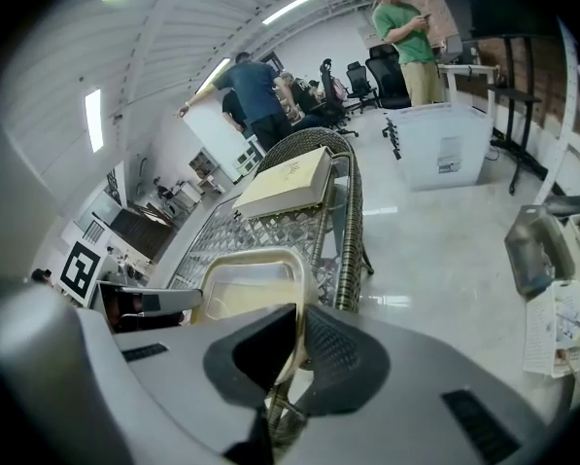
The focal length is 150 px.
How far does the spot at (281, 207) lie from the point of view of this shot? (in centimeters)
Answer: The camera is 29.4 cm from the spot at (281, 207).
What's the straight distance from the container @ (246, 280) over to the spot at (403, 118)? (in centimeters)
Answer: Somewhere around 118.9 cm.
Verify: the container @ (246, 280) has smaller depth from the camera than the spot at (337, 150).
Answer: Yes.
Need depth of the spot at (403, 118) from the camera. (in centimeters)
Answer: It's 63.3 cm away.
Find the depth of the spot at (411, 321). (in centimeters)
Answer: 49.0 cm, roughly.
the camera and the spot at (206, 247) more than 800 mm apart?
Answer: No.
